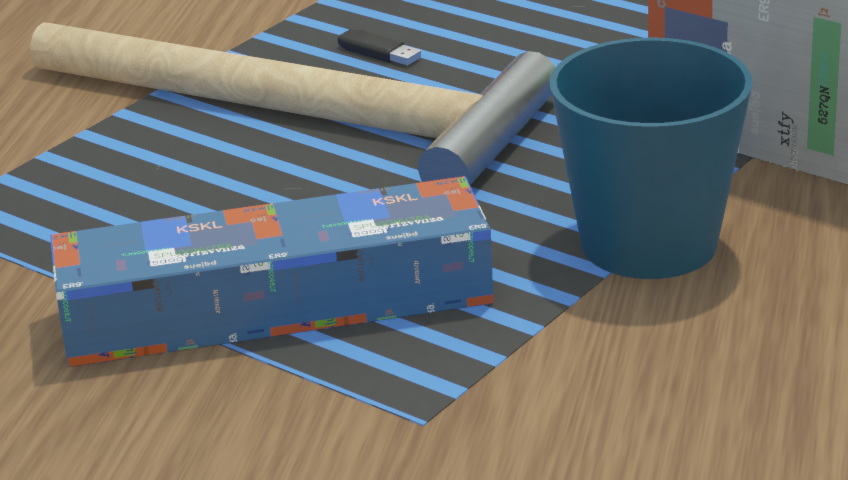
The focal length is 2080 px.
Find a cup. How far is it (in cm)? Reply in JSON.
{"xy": [650, 169], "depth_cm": 86.8}
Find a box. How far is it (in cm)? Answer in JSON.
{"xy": [271, 270], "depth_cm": 86.4}
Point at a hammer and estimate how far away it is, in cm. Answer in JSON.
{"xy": [317, 91], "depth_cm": 103.7}
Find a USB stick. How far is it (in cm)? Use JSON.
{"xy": [378, 47], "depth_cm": 110.7}
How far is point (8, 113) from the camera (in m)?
1.079
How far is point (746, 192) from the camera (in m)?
0.970
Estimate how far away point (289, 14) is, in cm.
117.0
